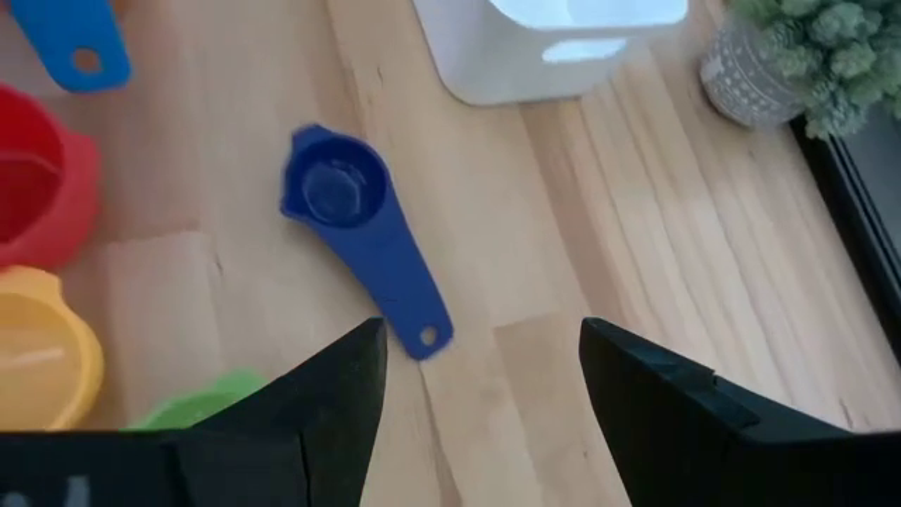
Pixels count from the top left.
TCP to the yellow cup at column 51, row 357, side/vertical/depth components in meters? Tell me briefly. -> 0.181 metres left, 0.053 metres down and 0.070 metres forward.
